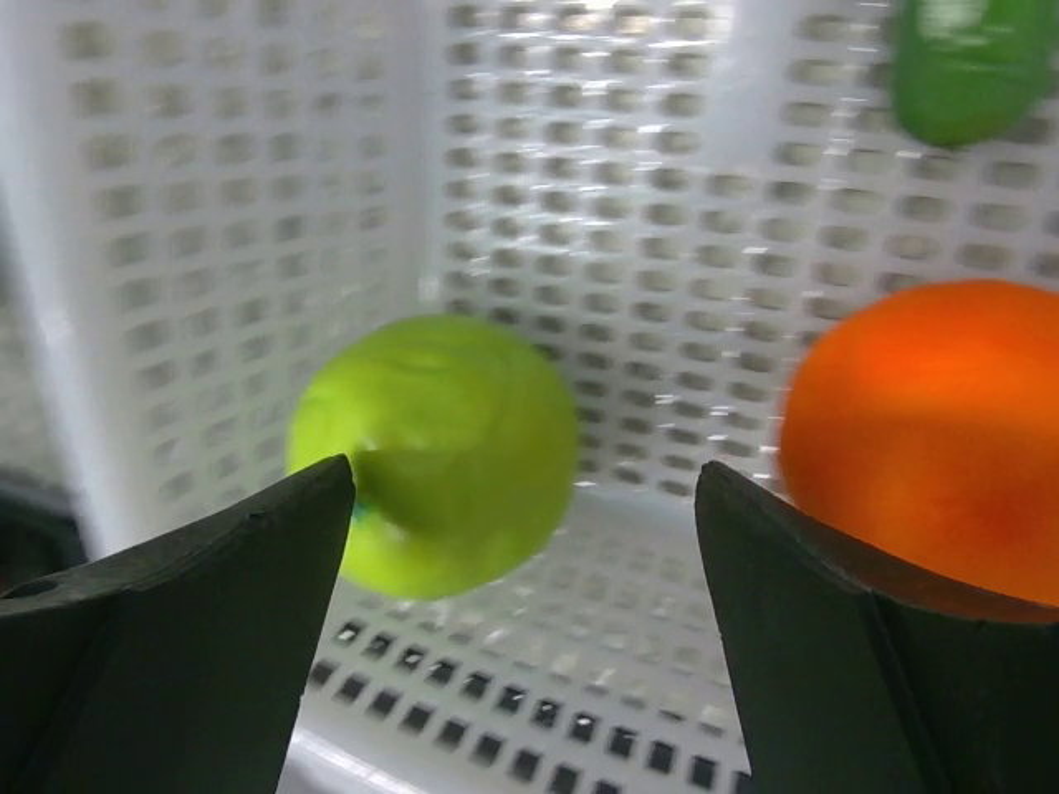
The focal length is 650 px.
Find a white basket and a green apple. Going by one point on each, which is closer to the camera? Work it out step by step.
White basket: at (662, 199), depth ≈ 18.0 cm
Green apple: at (434, 450), depth ≈ 15.0 cm
Compare the depths: 15.0 < 18.0
Answer: green apple
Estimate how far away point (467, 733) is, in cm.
16.8
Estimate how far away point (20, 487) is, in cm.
38.5
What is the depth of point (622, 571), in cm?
20.6
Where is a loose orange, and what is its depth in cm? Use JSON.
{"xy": [927, 430], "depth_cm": 12.1}
